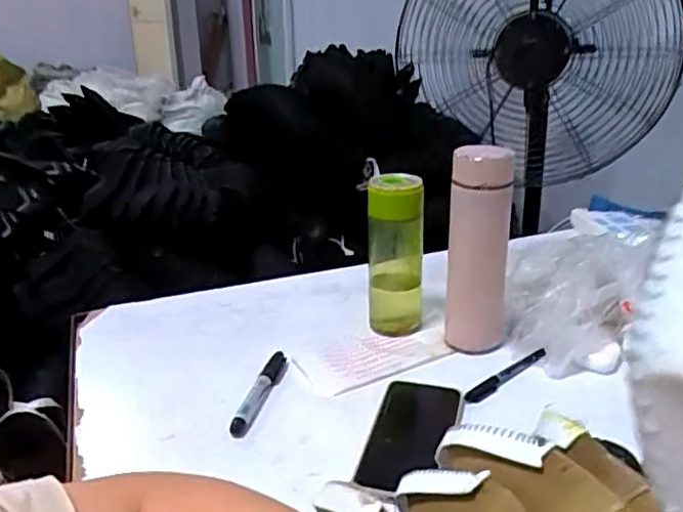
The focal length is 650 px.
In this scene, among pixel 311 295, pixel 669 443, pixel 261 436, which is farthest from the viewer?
pixel 311 295

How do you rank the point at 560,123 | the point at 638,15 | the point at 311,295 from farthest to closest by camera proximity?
1. the point at 560,123
2. the point at 638,15
3. the point at 311,295

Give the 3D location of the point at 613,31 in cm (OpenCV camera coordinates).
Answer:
(57.9, -47.8, 138.6)

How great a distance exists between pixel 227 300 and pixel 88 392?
9.50 inches

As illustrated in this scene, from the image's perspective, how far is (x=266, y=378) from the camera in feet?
2.286

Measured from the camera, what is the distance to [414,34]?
1527 mm

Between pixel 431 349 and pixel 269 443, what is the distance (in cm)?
24.1

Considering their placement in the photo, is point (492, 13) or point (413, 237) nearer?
point (413, 237)

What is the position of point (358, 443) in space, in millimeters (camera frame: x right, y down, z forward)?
(17, 180, 625)

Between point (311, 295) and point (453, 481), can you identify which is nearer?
point (453, 481)

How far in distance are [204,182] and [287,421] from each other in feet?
4.112

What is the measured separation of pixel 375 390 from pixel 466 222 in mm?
206

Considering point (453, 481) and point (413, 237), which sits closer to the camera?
point (453, 481)

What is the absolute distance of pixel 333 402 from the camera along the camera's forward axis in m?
0.685

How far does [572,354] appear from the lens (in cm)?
70.6

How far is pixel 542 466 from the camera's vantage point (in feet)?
1.303

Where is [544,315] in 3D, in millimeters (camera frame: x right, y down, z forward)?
(221, 65, 710)

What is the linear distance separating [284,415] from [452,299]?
0.797ft

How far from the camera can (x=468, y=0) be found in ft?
4.776

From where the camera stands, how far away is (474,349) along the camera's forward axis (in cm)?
77.9

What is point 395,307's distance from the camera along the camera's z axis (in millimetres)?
806

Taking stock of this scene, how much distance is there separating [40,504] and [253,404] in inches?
14.65

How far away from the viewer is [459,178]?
719 mm
